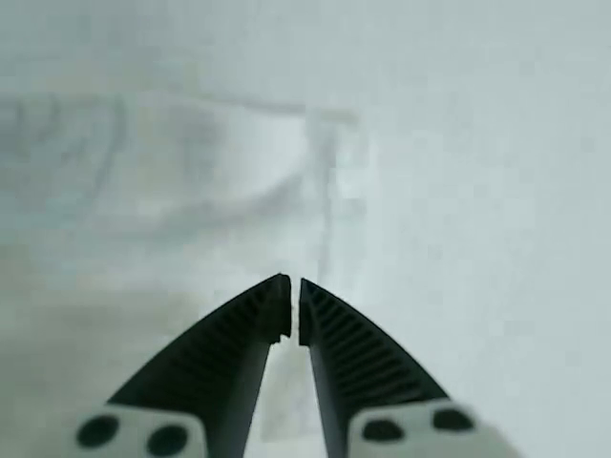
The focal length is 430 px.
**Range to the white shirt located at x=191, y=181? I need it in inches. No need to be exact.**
8

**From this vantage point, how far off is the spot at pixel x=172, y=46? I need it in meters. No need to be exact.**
0.19

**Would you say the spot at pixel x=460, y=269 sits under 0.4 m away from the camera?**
yes

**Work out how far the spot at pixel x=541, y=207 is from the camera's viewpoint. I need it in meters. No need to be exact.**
0.22

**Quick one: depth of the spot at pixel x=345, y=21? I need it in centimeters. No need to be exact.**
20

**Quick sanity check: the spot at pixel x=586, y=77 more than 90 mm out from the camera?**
yes

